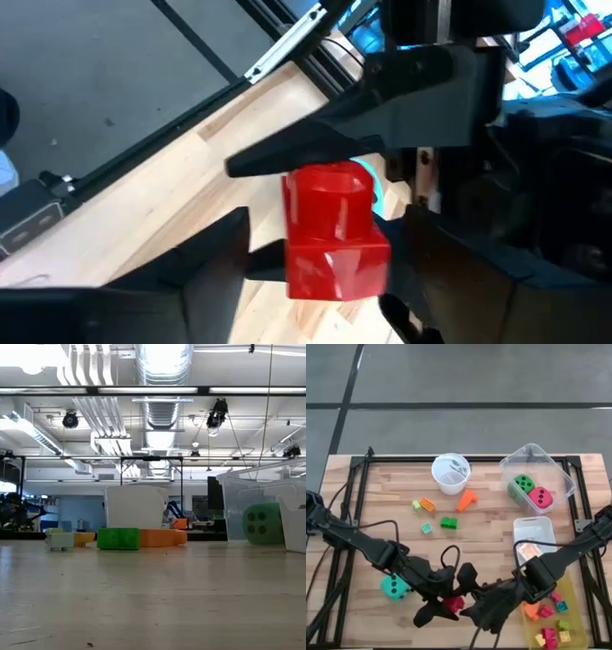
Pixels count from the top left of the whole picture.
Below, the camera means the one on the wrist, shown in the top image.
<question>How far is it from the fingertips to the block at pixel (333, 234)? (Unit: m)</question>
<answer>0.011</answer>
